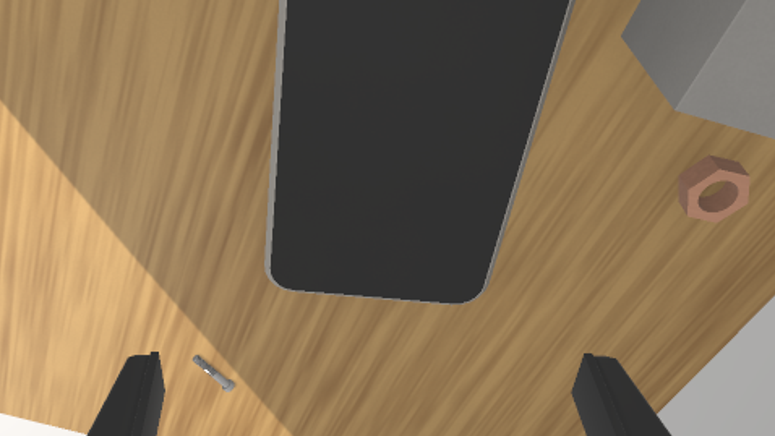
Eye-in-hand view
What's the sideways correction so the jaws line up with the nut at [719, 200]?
About 11.1 cm to the right, I think.

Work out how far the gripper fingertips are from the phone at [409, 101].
The phone at [409, 101] is 10.6 cm away.

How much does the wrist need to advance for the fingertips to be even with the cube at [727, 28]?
The cube at [727, 28] is 6.8 cm ahead.

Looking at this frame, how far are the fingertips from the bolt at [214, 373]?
It's 16.5 cm.

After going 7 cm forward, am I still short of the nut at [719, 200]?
Yes.

